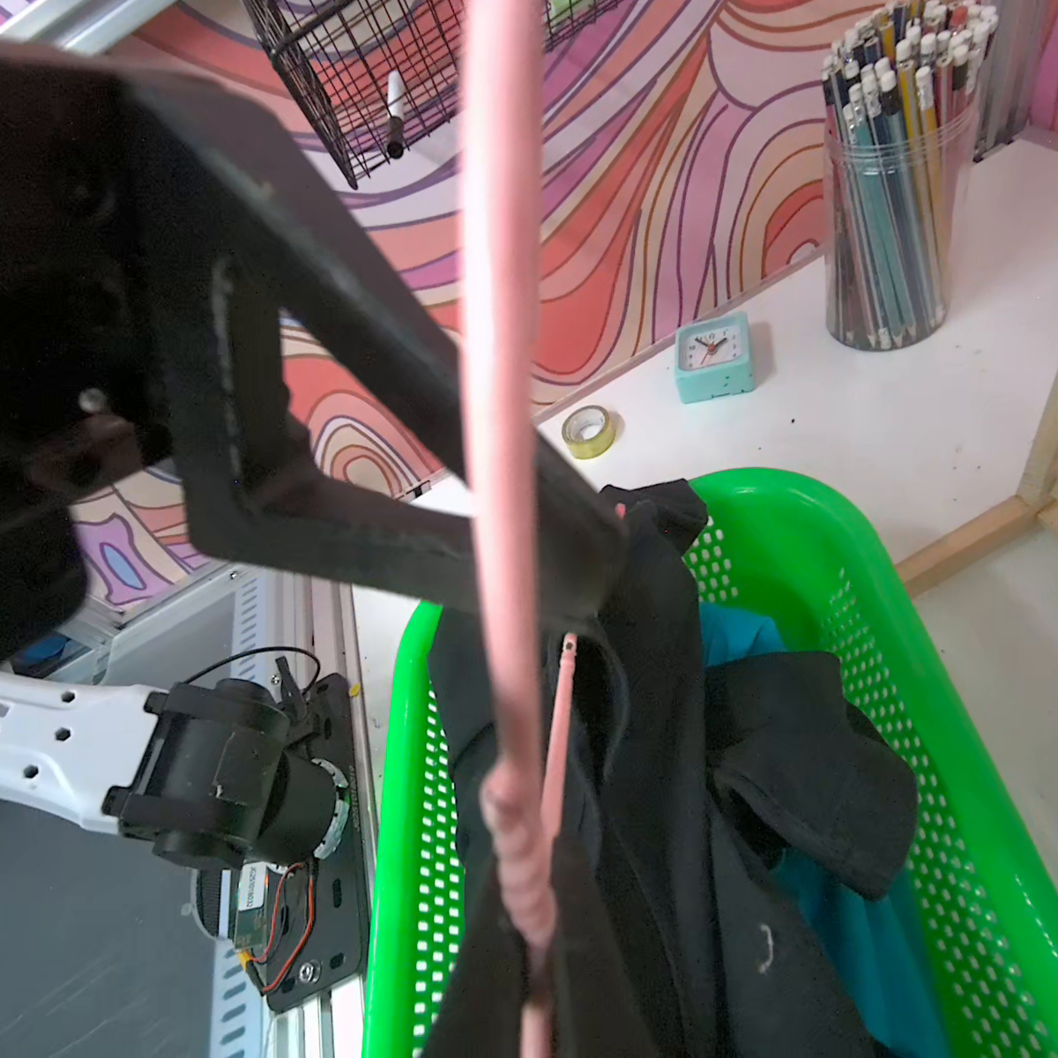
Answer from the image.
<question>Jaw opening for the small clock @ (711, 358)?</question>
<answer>Roughly 62 millimetres</answer>
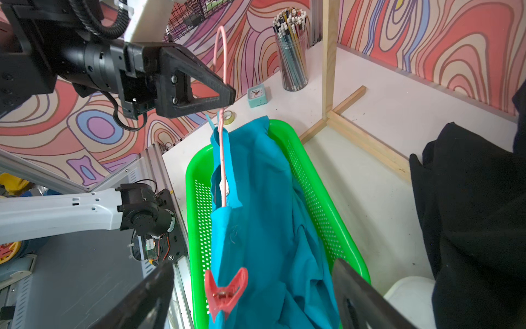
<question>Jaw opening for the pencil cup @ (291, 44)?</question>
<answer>Roughly 72 millimetres</answer>
